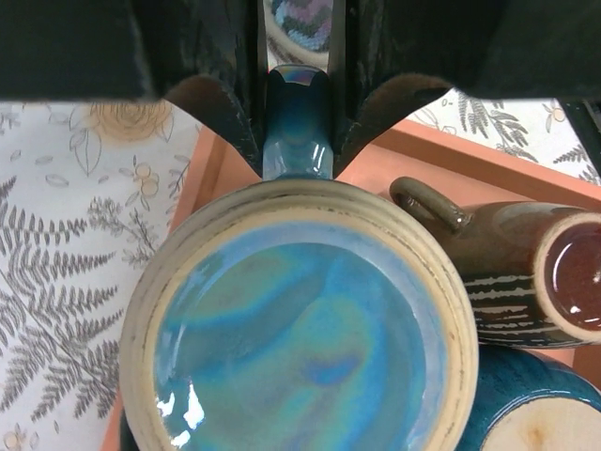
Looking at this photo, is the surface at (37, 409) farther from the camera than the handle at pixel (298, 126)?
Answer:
yes
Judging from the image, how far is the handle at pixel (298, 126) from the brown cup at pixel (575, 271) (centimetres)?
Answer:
10.0
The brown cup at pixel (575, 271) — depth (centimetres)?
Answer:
13.1
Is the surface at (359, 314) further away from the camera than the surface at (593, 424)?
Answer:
no
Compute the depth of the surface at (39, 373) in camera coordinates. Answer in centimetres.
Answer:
20.6
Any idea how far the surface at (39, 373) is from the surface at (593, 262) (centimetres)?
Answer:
24.9
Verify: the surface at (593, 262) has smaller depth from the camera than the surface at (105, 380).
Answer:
yes
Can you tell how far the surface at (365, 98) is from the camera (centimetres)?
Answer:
7.5
